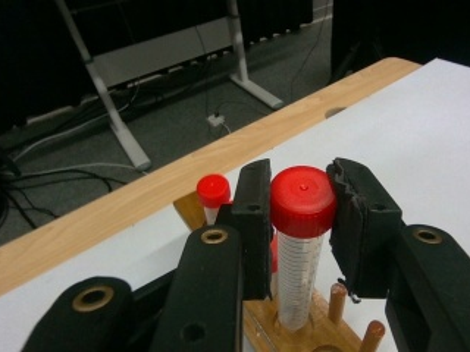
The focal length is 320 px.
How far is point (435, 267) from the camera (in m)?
0.061
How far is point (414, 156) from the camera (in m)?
0.405
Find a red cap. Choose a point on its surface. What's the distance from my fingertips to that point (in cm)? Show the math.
Where the fingertips would meet: pixel (298, 197), depth ~ 11.4 cm
Red cap: pixel (303, 209), depth ~ 8.0 cm
Forward = object depth - fingertip depth = 8.0 - 11.4 = -3.4 cm
Right of the fingertips ~ -0.2 cm
Down from the fingertips ~ 0.1 cm
Distance = sqrt(forward**2 + right**2 + down**2) = sqrt((-3.4)**2 + (-0.2)**2 + 0.1**2) = 3.4 cm
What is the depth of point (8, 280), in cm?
33.8
